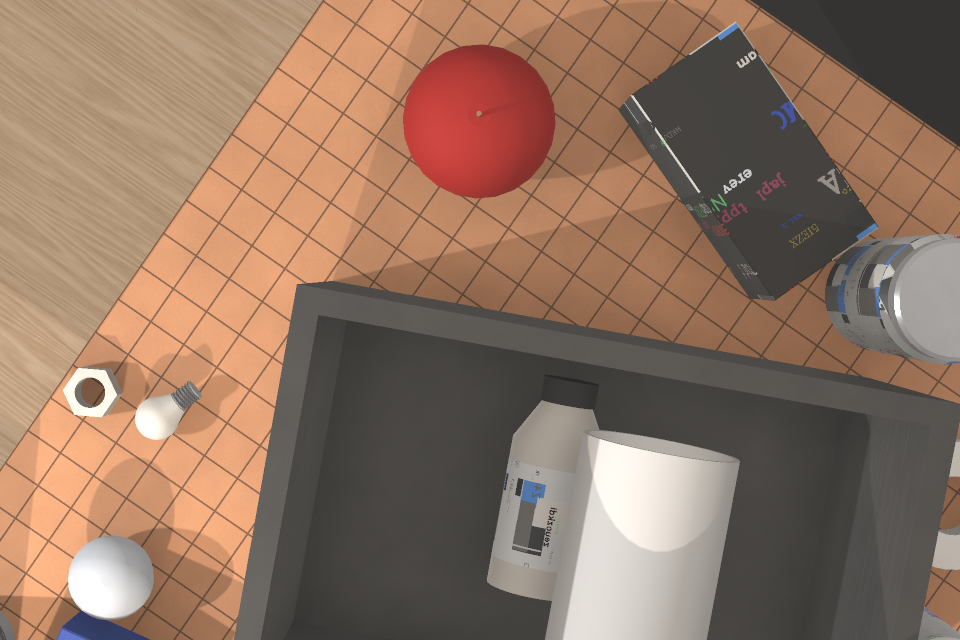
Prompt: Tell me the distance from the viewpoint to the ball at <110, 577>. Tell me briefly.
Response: That's 83.9 cm.

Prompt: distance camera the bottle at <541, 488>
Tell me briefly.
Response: About 82.8 cm.

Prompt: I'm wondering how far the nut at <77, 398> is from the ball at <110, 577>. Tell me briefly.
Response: Roughly 10.1 cm.

